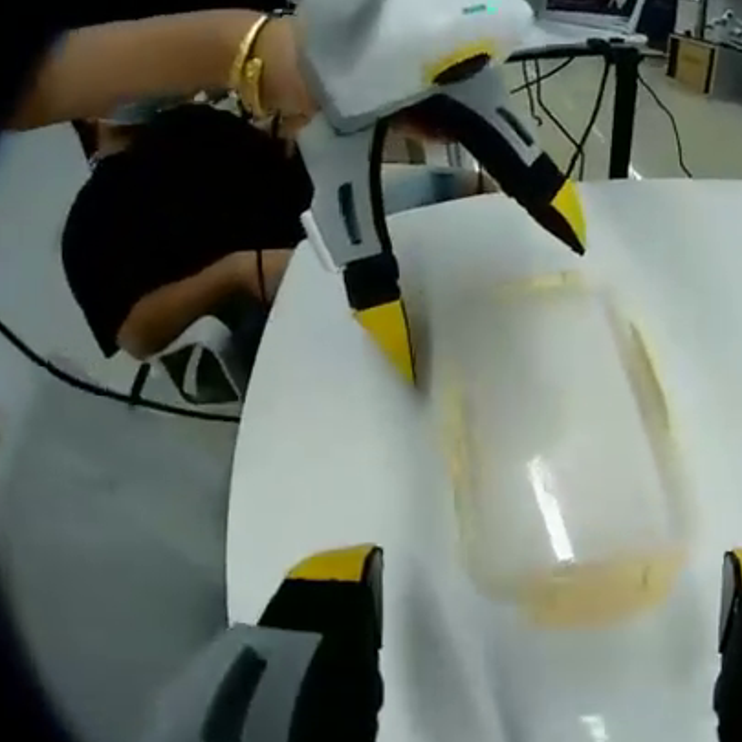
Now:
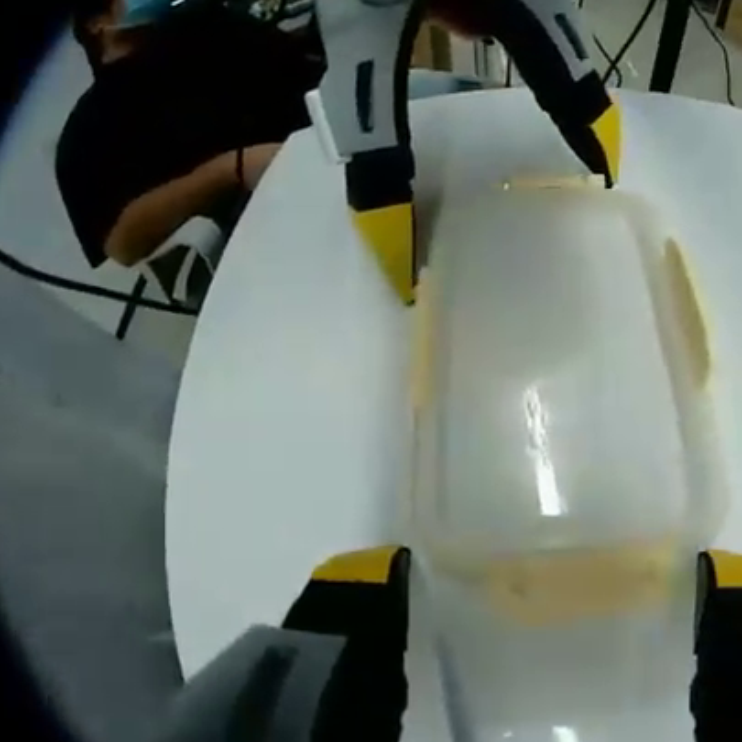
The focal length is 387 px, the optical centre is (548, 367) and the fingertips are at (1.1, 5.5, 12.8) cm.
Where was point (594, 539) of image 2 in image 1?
[598, 559]
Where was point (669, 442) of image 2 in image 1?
[648, 477]
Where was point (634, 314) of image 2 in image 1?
[610, 377]
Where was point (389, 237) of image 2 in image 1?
[388, 330]
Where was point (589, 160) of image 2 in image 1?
[556, 231]
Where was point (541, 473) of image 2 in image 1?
[554, 512]
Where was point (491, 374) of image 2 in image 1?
[502, 437]
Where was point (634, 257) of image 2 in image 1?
[605, 328]
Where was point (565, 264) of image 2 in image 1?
[546, 338]
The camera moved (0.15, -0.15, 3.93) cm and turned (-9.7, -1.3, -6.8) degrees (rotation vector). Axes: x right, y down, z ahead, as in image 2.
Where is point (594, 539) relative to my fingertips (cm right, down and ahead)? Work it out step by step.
In image 1: (598, 559)
Lens distortion: too large to triangulate
Estimated depth ~ 12.6 cm
Right of the camera ~ 1.6 cm
Down from the camera ~ 6.0 cm
From the fingertips = (right, down, depth) - fingertips = (1.6, 6.0, 12.6) - (1.1, 5.5, 12.8) = (0.5, 0.5, -0.2) cm
Would closing now pinch that exact spot? yes
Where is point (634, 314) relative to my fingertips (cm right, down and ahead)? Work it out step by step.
In image 1: (610, 377)
Lens distortion: too large to triangulate
Estimated depth ~ 16.7 cm
Right of the camera = (x - centre x) * depth / focal length = (634 - 548) * 16.7 / 387 = 3.7 cm
Down from the camera = (y - centre y) * depth / focal length = (314 - 367) * 16.7 / 387 = -2.3 cm
From the fingertips = (right, down, depth) - fingertips = (3.7, -2.3, 16.7) - (1.1, 5.5, 12.8) = (2.6, -7.8, 3.9) cm
Would closing now pinch that exact spot? no
